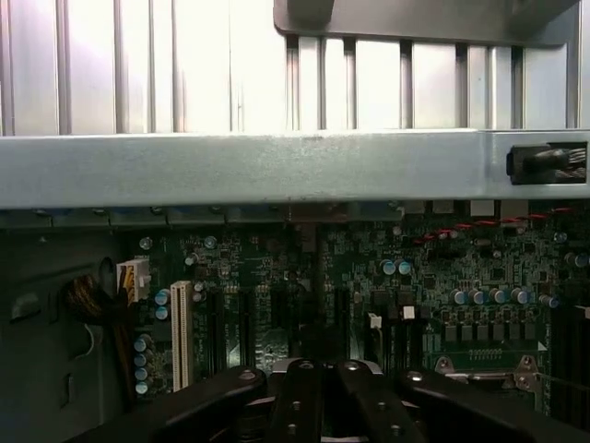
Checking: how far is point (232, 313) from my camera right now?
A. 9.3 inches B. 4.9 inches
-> A
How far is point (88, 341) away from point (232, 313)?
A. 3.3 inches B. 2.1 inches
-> A
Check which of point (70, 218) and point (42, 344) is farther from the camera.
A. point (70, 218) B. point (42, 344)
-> B
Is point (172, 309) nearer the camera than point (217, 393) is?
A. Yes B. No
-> B
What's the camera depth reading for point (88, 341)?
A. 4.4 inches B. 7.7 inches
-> B
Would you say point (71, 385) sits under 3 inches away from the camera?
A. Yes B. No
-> B
